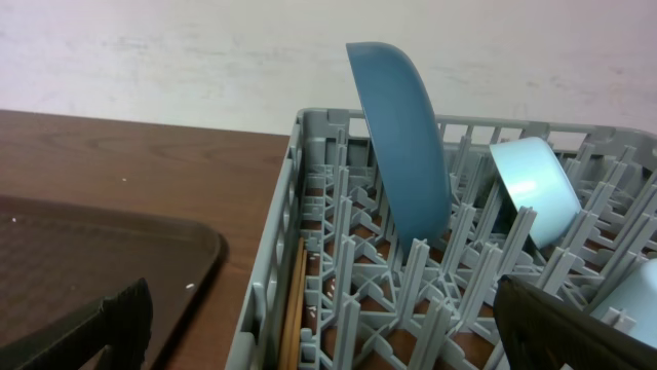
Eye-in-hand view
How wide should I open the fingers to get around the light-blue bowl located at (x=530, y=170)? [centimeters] Approx. 5.6 centimeters
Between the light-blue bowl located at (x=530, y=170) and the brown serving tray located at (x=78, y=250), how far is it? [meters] Approx. 0.446 meters
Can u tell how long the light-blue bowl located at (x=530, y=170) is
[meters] Approx. 0.098 meters
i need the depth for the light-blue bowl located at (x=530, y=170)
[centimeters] Approx. 31.1 centimeters
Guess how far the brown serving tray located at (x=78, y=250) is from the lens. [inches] Approx. 13.0 inches
